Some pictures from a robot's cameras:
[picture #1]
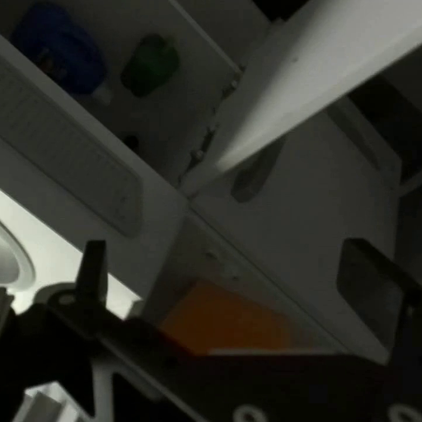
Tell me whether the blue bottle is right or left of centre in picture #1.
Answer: left
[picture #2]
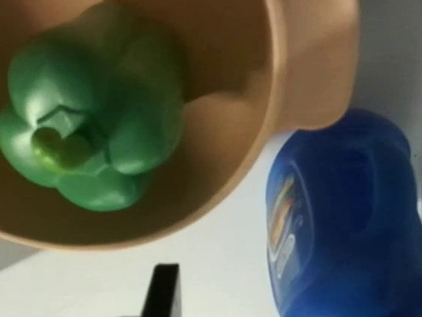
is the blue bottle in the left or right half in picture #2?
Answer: right
